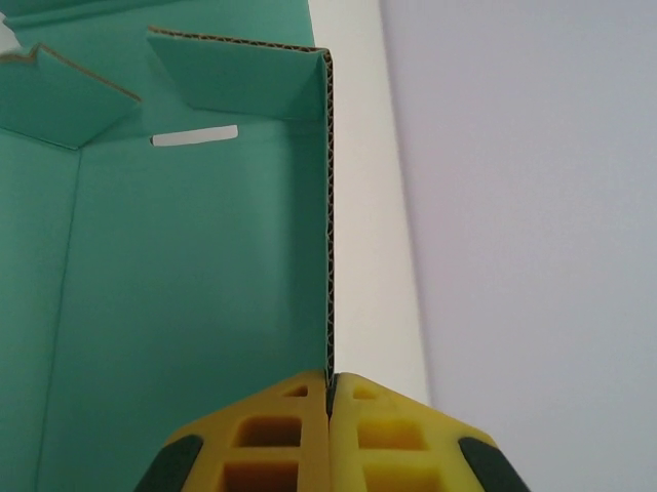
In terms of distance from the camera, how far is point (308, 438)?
64mm

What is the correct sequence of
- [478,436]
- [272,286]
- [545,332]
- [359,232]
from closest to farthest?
[478,436] < [272,286] < [359,232] < [545,332]

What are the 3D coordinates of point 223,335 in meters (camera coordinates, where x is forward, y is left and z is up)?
(0.136, 0.036, -0.031)

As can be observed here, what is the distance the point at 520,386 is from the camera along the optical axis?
1.543 ft

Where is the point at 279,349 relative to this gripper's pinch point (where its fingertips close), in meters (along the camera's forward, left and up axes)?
(0.040, 0.018, 0.001)

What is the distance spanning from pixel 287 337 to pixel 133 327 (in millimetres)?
55

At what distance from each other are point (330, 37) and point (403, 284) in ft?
0.93

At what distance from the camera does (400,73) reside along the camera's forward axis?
49.6 centimetres

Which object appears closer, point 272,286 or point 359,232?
point 272,286

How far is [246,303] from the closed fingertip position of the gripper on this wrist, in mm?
55

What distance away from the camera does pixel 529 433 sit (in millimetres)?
472

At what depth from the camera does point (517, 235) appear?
44.8 cm

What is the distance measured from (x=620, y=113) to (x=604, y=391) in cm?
28.4

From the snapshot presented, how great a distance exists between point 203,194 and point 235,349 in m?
0.06

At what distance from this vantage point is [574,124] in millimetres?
403

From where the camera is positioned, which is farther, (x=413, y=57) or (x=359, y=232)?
(x=413, y=57)

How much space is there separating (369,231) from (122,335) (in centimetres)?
30.0

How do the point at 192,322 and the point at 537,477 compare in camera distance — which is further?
the point at 537,477

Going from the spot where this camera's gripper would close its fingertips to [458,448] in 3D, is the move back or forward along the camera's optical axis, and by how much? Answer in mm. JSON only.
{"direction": "back", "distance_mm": 33}

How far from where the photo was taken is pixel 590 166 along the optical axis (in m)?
0.40

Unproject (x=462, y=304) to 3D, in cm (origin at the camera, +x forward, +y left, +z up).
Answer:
(49.9, -16.4, -7.4)

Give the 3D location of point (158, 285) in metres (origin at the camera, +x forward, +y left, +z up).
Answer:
(0.140, 0.060, -0.014)

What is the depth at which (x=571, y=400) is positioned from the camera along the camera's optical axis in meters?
0.44

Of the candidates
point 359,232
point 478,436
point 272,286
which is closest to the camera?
point 478,436

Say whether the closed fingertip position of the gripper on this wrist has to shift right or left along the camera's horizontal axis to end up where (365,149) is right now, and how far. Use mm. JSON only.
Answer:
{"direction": "right", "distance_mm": 36}

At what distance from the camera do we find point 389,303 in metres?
0.45

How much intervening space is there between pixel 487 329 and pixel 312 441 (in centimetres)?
46.9
